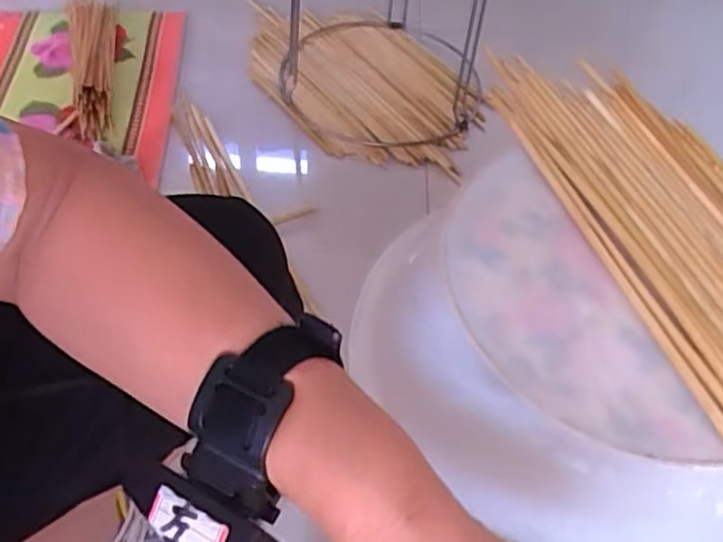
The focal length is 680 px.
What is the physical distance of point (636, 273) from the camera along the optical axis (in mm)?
558

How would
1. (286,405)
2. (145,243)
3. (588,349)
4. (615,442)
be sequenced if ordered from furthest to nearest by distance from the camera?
(588,349) → (615,442) → (145,243) → (286,405)

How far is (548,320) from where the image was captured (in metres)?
0.531

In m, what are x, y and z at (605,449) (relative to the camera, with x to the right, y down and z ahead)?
(0.168, 0.121, 0.468)

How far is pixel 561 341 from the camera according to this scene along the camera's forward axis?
52.2cm

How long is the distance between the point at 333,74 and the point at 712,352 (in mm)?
879

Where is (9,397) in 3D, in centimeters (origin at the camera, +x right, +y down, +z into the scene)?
(-18.1, 6.5, 37.0)

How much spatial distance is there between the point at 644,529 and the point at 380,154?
734 mm

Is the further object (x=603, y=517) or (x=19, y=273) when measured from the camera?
(x=603, y=517)

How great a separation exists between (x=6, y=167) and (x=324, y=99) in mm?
935

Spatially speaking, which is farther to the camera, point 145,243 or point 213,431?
point 145,243

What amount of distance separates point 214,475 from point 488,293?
31.4 cm

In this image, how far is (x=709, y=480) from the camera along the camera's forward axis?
1.529 ft

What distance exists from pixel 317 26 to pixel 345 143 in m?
0.365

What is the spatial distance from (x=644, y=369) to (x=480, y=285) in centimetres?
13.9

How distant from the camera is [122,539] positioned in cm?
63.4

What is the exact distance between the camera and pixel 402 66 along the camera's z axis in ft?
4.076

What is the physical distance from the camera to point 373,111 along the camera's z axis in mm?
1174

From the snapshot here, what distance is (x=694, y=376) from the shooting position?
504 mm

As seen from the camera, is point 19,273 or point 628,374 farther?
point 628,374

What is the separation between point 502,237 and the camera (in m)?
0.576

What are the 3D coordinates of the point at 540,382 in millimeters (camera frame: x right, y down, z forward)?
(132, 80, 496)

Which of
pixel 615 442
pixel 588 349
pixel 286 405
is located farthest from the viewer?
pixel 588 349
